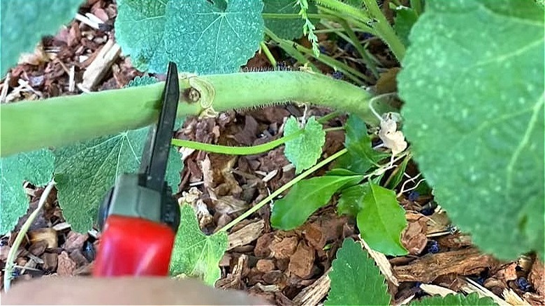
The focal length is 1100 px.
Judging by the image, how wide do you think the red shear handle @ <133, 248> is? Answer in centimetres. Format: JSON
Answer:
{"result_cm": 3.5}
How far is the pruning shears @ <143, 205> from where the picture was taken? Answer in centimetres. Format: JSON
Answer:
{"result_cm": 53.0}
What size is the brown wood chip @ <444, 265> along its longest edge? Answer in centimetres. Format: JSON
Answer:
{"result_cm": 7.4}
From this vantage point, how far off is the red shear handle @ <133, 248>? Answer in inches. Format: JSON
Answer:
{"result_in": 20.2}
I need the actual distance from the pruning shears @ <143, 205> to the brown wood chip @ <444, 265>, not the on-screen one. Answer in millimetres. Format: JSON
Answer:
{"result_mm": 327}
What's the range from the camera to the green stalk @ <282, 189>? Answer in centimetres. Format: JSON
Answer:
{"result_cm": 78.4}
